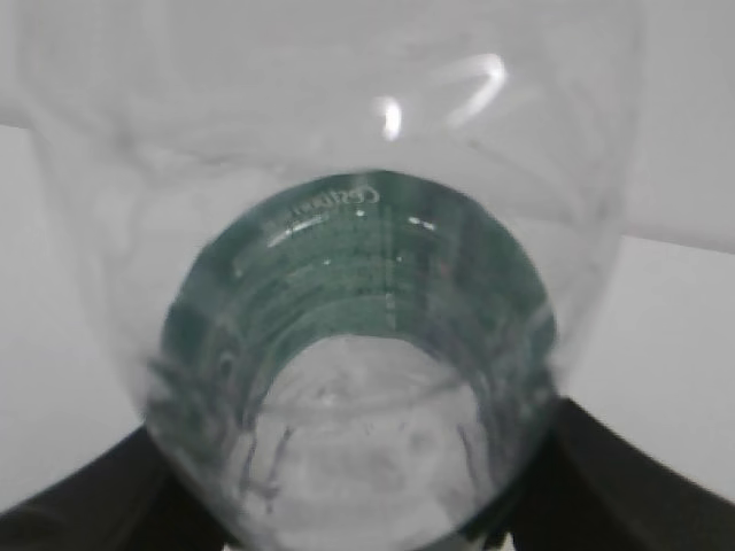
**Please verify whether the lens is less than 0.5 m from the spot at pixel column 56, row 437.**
yes

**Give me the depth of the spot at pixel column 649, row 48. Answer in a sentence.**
Measured from the camera, the spot at pixel column 649, row 48 is 0.341 m away.

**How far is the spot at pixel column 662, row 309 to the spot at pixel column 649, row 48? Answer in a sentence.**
As the crow flies, the spot at pixel column 662, row 309 to the spot at pixel column 649, row 48 is 0.156 m.

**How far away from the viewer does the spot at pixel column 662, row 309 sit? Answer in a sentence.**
The depth of the spot at pixel column 662, row 309 is 0.333 m.

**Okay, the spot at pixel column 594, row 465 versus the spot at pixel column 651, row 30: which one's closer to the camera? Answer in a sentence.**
Of the spot at pixel column 594, row 465 and the spot at pixel column 651, row 30, nearest the camera position is the spot at pixel column 594, row 465.

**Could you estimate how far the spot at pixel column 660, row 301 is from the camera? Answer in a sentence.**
In this image, the depth of the spot at pixel column 660, row 301 is roughly 0.339 m.

